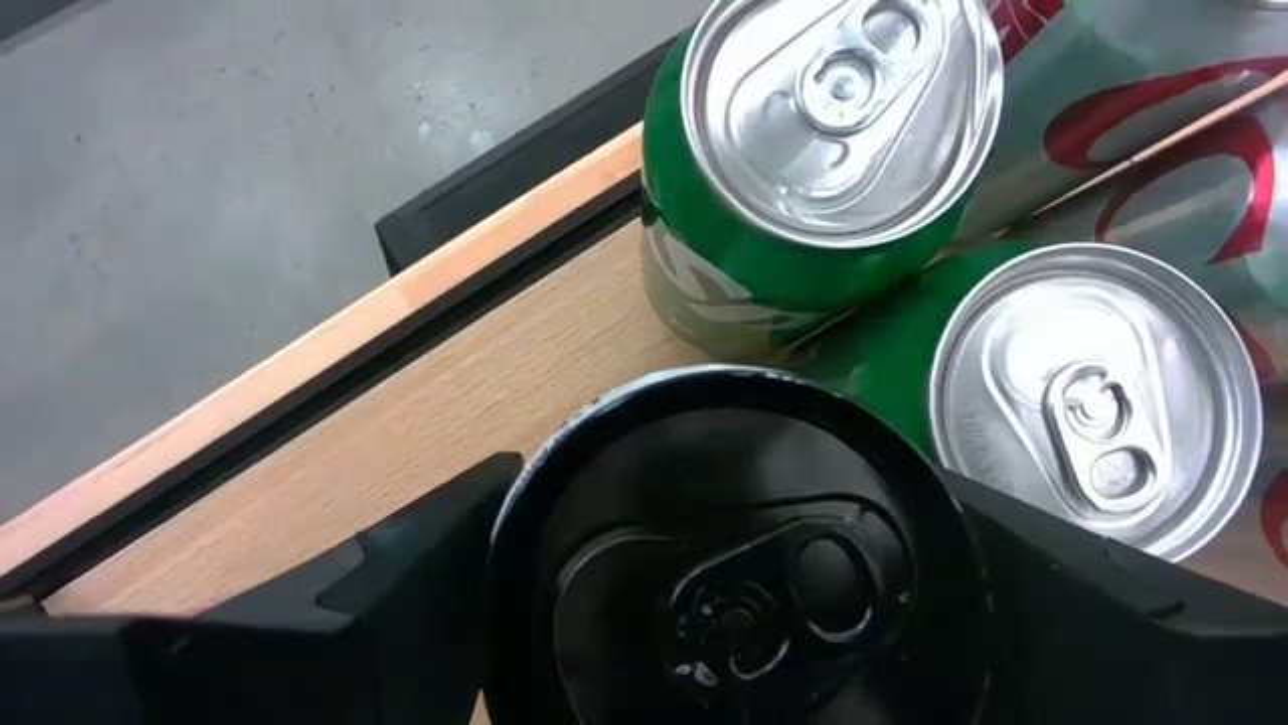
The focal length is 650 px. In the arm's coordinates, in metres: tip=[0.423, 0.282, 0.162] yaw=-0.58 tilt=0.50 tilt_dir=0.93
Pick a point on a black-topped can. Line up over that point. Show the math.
Black-topped can: at (735, 574)
Going straight down, the gripper lands at: (710, 482)
Error right in the picture ≈ -0.002 m
Error up in the picture ≈ -0.010 m
Picture right, in the arm's axes = (cos(yaw), sin(yaw)) = (cos(-0.58), sin(-0.58)) = (0.836, -0.548)
Picture up, in the arm's axes = (-sin(yaw), cos(yaw)) = (0.548, 0.836)
Move = error right · picture right + error up · picture up = -0.002 · (0.836, -0.548) + (-0.010) · (0.548, 0.836) = (-0.007, -0.007) m
New position = tip + move = (0.423, 0.282) + (-0.007, -0.007) = (0.416, 0.275) m
Distance to move = √((-0.007)² + (-0.007)²) = 0.010 m
Already lined up (within 0.02 m)? 0.010 < 0.02, so yes
